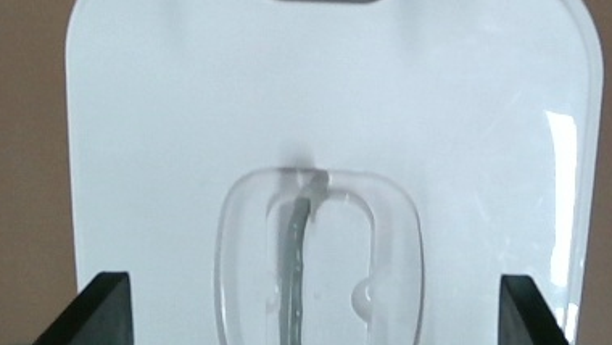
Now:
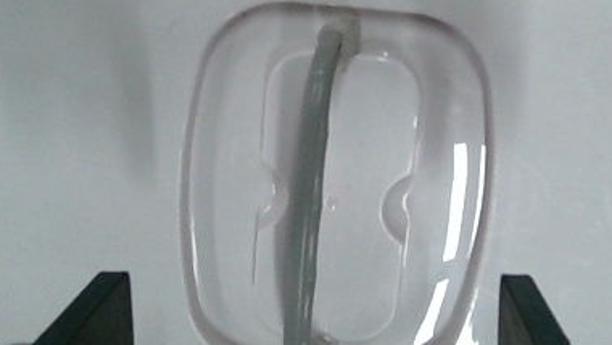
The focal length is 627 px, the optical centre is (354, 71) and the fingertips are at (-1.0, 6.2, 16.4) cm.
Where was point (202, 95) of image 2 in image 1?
[224, 227]
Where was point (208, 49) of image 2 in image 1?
[227, 197]
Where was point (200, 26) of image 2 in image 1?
[221, 183]
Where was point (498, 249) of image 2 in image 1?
[432, 324]
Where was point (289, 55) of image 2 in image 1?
[281, 200]
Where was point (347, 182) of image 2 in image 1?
[325, 283]
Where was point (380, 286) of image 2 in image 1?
out of view
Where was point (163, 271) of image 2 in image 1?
[207, 344]
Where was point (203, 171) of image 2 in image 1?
[228, 276]
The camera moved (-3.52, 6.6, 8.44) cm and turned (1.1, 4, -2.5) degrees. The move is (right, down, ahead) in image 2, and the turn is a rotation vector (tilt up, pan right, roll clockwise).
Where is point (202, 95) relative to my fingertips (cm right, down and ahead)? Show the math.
Same point in image 1: (224, 227)
Lens distortion: small
With the camera's turn undone = (224, 227) rotated by (-1.1, -4, 2.5) degrees = (170, 236)
Shift in y = 236 - 95 = 141 px
Pixels from centre = 236 - 71 = 165 px
Depth = (focal length * move down - pixels from centre * move ahead) / shift = (627 * 6.6 - 165 * 8.44) / 141 = (4138.2 - 1392.6) / 141 = 2745.6 / 141 = 19.5 cm
Right of the camera = (x - centre x) * depth / focal length = (202 - 354) * 19.5 / 627 = -4.7 cm
Down from the camera = (y - centre y) * depth / focal length = (95 - 71) * 19.5 / 627 = 0.7 cm
Offset = (right, down, depth) - fingertips = (-4.7, 0.7, 19.5) - (-1.0, 6.2, 16.4) = (-3.7, -5.5, 3.1) cm
Between the fingers? no
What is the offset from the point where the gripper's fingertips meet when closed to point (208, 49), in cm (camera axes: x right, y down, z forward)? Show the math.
Same point in image 1: (227, 197)
Lens distortion: small
With the camera's turn undone = (227, 197) rotated by (-1.1, -4, 2.5) degrees = (174, 205)
Shift in y = 205 - 49 = 156 px
Pixels from centre = 205 - 71 = 134 px
Depth = (focal length * move down - pixels from centre * move ahead) / shift = (627 * 6.6 - 134 * 8.44) / 156 = (4138.2 - 1130.96) / 156 = 3007.24 / 156 = 19.3 cm
Right of the camera = (x - centre x) * depth / focal length = (208 - 354) * 19.3 / 627 = -4.5 cm
Down from the camera = (y - centre y) * depth / focal length = (49 - 71) * 19.3 / 627 = -0.7 cm
Offset = (right, down, depth) - fingertips = (-4.5, -0.7, 19.3) - (-1.0, 6.2, 16.4) = (-3.5, -6.9, 2.9) cm
Between the fingers? no
